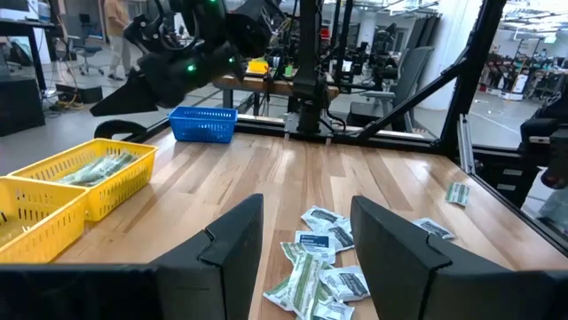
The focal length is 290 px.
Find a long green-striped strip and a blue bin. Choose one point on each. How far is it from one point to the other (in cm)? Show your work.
Long green-striped strip: at (304, 276), depth ≈ 31.2 cm
Blue bin: at (201, 124), depth ≈ 65.8 cm
Difference in the image plane ≈ 29.9 cm
Depth difference = 65.8 - 31.2 = 34.6 cm
Straight-line distance = sqrt(difference in the image plane^2 + depth difference^2) = sqrt(29.9^2 + 34.6^2) = 45.7 cm
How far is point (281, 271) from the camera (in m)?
0.324
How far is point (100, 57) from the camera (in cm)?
439.7
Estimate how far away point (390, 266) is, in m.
0.077
